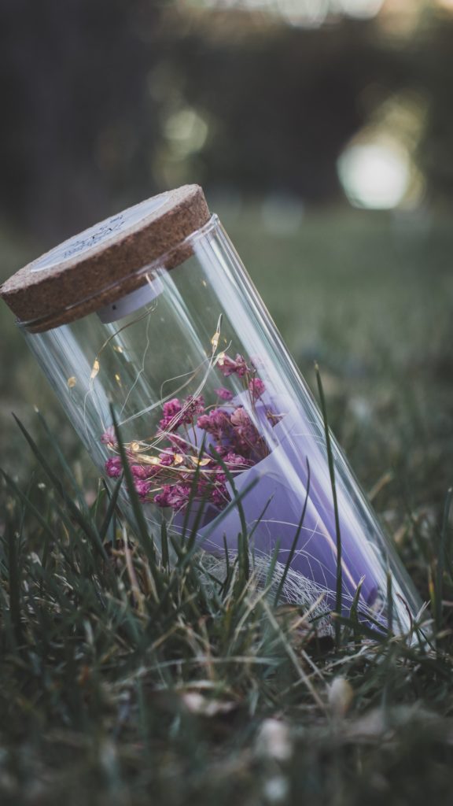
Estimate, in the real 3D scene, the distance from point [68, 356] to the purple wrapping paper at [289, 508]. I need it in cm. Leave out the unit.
11.4
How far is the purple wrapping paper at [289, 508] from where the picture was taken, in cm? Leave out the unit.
43.9
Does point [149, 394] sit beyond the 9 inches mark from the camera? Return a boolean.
true
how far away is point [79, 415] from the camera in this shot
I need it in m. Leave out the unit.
0.470
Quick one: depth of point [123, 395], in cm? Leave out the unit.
47.0
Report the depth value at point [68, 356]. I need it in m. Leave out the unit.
0.455
